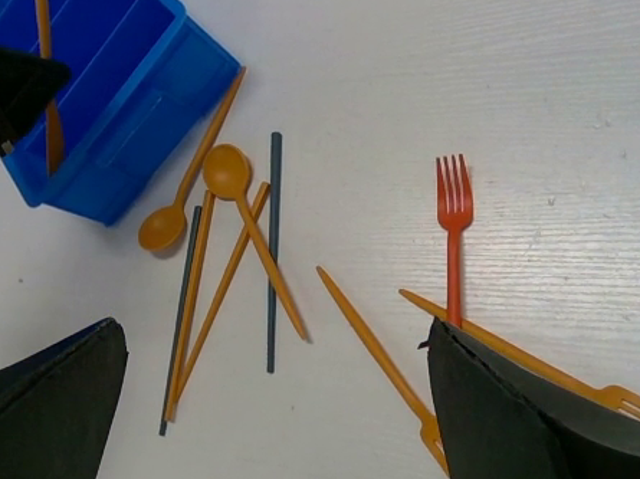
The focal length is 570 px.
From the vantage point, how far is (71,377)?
11.1 centimetres

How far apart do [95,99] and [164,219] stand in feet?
0.454

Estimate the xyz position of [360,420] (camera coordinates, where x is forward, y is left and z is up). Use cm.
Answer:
(36.8, -2.7, -12.0)

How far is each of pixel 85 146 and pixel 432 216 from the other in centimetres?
26.7

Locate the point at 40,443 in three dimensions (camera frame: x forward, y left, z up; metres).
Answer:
(0.097, 0.050, -0.037)

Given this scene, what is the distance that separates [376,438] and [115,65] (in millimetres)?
385

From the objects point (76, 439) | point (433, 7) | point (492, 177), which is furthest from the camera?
point (433, 7)

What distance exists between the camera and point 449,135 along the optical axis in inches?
15.39

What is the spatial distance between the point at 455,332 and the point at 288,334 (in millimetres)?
283

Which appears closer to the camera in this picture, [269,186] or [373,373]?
[373,373]

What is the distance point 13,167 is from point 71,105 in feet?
0.253

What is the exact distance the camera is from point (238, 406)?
41.1cm

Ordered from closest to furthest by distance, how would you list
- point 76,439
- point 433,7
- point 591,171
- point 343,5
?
point 76,439, point 591,171, point 433,7, point 343,5

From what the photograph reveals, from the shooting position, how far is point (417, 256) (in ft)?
1.243

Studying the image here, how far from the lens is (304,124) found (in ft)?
1.467

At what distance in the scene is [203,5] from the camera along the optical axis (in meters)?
0.532

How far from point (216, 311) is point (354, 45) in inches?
9.16

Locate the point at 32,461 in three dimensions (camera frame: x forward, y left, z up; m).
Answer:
(0.094, 0.050, -0.039)

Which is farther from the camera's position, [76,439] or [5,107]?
[5,107]

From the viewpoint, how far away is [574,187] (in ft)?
1.137

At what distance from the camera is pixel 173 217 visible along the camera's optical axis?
471 mm

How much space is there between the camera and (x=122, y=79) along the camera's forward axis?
0.516 metres

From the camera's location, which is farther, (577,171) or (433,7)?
(433,7)
